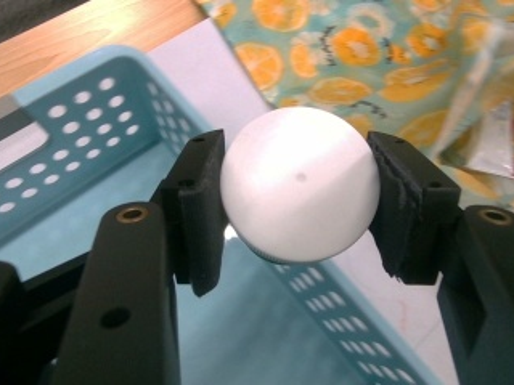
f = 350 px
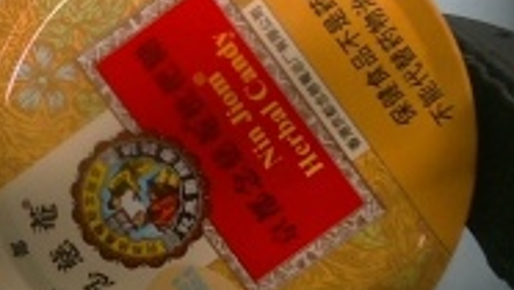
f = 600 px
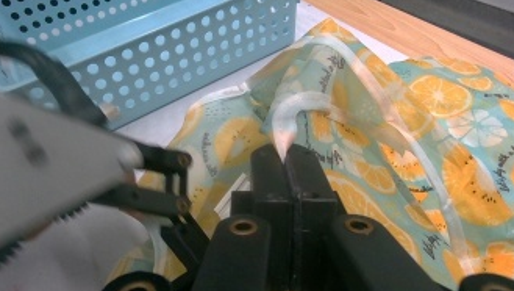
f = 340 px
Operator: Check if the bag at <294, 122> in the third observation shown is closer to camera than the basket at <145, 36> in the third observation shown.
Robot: Yes
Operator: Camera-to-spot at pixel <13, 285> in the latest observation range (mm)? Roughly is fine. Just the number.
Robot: 225
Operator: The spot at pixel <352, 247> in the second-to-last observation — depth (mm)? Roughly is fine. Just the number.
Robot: 78
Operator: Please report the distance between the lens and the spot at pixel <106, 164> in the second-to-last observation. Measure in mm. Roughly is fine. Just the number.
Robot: 72
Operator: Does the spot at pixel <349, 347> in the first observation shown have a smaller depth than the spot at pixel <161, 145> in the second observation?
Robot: No
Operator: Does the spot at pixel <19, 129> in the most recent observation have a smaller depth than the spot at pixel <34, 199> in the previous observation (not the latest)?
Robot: No
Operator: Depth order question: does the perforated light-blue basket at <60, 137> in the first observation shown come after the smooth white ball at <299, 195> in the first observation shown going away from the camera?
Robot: Yes
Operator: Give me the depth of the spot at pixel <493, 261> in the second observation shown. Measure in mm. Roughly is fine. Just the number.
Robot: 85
